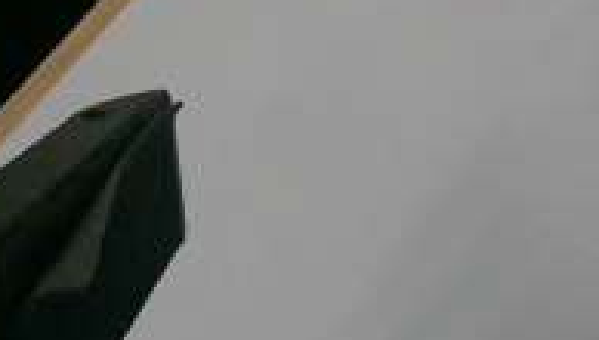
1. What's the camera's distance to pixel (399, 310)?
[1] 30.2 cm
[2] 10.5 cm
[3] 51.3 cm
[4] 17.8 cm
[4] 17.8 cm
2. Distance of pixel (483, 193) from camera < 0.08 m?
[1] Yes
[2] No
[2] No
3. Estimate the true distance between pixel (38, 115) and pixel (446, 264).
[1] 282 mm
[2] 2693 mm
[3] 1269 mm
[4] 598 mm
[1] 282 mm
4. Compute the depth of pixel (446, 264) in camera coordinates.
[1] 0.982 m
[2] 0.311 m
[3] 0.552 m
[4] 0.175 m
[4] 0.175 m
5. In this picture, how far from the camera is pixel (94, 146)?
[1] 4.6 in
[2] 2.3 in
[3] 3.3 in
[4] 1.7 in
[3] 3.3 in
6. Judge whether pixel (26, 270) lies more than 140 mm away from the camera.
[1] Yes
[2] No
[2] No
